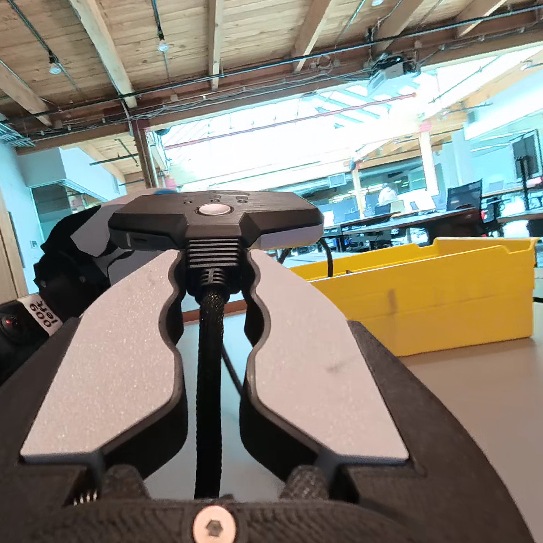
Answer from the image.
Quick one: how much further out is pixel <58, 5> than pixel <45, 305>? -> about 112.6 in
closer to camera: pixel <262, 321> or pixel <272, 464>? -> pixel <272, 464>
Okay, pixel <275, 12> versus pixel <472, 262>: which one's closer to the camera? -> pixel <472, 262>
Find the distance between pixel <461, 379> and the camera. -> about 13.9 in
